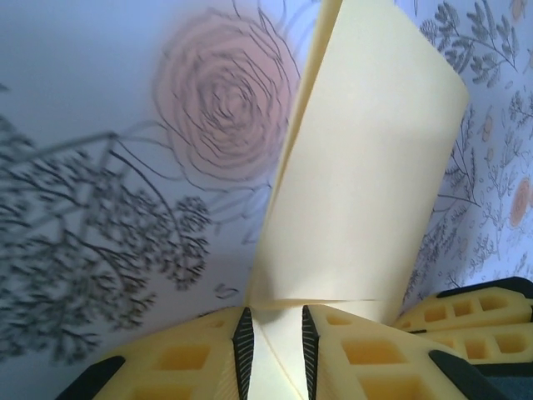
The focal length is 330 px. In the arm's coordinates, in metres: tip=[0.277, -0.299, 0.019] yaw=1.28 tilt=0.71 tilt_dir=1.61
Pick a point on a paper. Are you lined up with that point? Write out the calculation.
Paper: pixel (366, 184)
Spot straight below the gripper: (262, 310)
Offset right in the picture ≈ 0.048 m
Offset up in the picture ≈ 0.033 m
Picture right, in the arm's axes = (cos(yaw), sin(yaw)) = (cos(1.28), sin(1.28)) = (0.287, 0.958)
Picture up, in the arm's axes = (-sin(yaw), cos(yaw)) = (-0.958, 0.287)
Move = offset right · picture right + offset up · picture up = 0.048 · (0.287, 0.958) + 0.033 · (-0.958, 0.287) = (-0.018, 0.055) m
Goal = tip + move = (0.277, -0.299) + (-0.018, 0.055) = (0.259, -0.244) m
Distance to move = √((-0.018)² + 0.055²) = 0.058 m
Lined up (within 0.02 m)? 0.058 ≥ 0.02, so no
